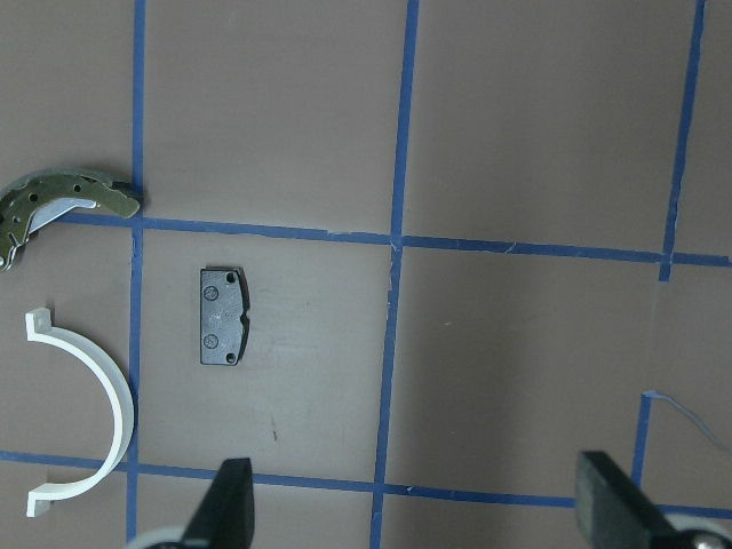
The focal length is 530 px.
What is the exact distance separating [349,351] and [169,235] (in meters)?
0.197

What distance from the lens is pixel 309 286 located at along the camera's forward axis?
1.603 ft

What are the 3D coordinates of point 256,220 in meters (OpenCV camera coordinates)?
(-0.102, -0.052, 0.484)

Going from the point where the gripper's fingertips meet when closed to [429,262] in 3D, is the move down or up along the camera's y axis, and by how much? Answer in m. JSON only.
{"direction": "up", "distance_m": 0.070}

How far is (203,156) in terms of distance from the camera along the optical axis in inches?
18.84

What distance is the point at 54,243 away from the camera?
0.493 m

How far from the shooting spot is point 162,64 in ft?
1.544

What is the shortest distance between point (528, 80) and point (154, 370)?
16.98 inches

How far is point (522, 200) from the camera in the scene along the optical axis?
0.473 m

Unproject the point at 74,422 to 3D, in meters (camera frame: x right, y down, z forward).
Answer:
(-0.285, 0.141, 0.512)

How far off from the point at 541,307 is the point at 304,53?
0.310 meters

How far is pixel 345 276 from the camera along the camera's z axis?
486 mm

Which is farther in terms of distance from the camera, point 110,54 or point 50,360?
point 50,360

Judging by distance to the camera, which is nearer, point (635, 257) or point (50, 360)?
point (635, 257)

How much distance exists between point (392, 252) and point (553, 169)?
0.521 feet

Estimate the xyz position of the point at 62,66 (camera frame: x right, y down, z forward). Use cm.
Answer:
(-27.5, -18.8, 47.4)

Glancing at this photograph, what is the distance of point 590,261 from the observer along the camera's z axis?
476 mm

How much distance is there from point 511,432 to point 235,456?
0.270 m

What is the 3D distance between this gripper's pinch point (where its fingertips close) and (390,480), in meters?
0.373

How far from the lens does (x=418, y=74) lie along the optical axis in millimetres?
464

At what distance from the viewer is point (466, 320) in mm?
487

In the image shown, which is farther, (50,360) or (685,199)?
(50,360)

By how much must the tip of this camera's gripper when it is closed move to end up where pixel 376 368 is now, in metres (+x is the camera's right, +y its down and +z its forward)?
(-0.005, 0.029, 0.335)

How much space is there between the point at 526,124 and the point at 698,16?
16.8 centimetres

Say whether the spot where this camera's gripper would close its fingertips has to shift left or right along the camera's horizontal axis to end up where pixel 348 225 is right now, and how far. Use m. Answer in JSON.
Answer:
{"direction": "left", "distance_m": 0.031}
